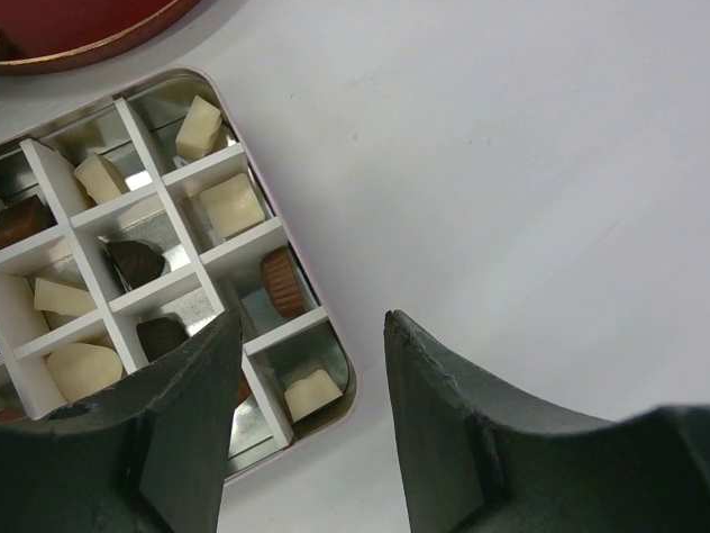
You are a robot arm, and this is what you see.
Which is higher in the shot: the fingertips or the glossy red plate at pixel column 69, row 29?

The glossy red plate at pixel column 69, row 29

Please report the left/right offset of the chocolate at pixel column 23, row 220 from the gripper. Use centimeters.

13.9 centimeters to the left

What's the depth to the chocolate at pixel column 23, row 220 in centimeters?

23.1 centimeters

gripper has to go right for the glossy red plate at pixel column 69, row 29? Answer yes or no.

No

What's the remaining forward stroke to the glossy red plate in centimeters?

20.1 centimeters

